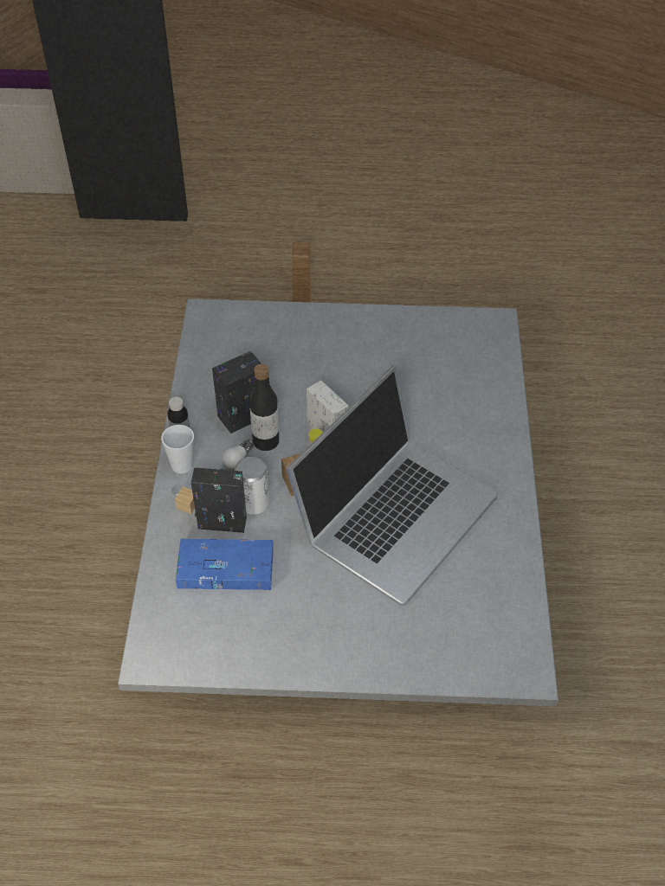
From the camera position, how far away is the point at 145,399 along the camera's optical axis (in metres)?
3.466

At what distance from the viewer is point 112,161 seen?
3.843m

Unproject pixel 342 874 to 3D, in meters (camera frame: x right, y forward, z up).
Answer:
(0.023, 2.514, -1.012)

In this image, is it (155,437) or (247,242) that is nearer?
(155,437)

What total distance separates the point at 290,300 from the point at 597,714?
5.803 ft

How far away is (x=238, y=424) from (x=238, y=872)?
1.057 m

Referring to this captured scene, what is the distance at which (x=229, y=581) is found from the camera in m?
2.125

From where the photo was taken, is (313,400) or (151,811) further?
(151,811)

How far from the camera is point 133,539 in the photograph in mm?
3116

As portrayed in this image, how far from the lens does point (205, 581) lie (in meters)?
2.126

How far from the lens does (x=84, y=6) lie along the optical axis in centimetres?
339.4

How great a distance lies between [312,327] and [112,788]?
1.239 metres

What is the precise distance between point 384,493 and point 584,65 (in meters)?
2.962

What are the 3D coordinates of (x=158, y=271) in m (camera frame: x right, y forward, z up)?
(-0.629, 3.863, 0.620)

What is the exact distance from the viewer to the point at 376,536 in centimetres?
221.6

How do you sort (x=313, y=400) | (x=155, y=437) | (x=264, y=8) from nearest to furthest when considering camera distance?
(x=313, y=400) < (x=155, y=437) < (x=264, y=8)

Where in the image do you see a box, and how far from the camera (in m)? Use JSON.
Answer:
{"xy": [235, 390], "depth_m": 2.314}

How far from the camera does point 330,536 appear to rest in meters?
2.216
